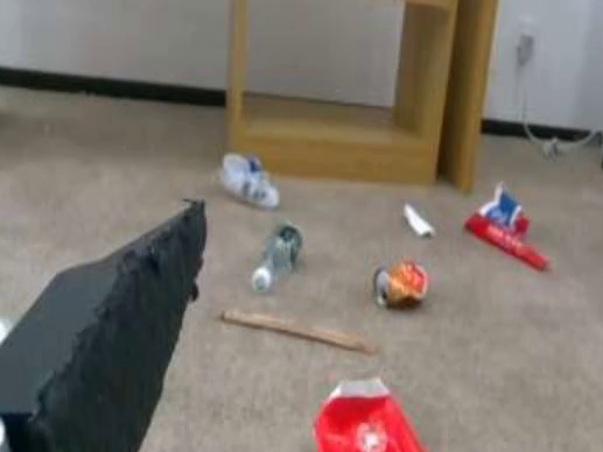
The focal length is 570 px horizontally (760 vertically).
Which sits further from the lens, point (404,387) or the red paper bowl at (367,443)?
Point (404,387).
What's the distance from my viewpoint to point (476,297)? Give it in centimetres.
Approximately 107.4 cm.
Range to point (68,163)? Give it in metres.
Approximately 1.450 m.
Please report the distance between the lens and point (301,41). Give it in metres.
Approximately 2.036 m.
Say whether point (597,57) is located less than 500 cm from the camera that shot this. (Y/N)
Y.
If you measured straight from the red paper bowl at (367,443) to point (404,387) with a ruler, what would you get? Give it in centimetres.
Approximately 17.6 cm.
